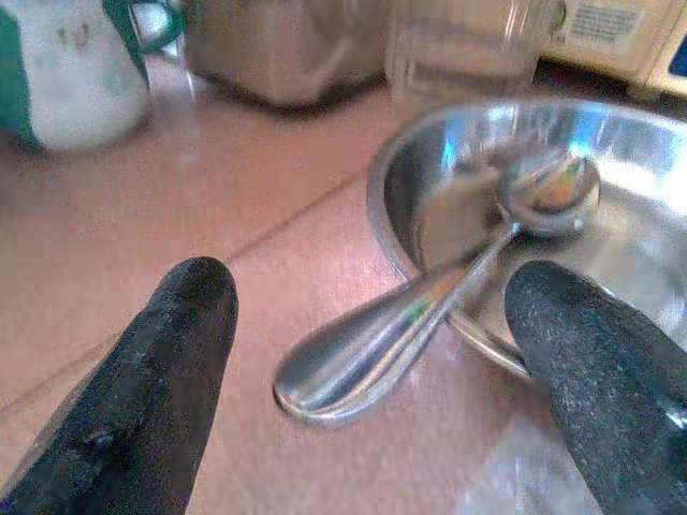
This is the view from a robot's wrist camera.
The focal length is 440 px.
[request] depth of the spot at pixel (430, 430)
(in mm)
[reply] about 119 mm
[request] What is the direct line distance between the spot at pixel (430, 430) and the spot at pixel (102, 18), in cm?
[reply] about 21.0 cm
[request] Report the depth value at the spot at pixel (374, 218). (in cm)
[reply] about 14.7 cm
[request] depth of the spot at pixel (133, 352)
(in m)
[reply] about 0.065 m
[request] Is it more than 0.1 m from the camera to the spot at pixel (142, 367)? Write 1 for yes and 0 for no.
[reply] 0
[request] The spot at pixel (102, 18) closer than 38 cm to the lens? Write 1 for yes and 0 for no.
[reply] 1
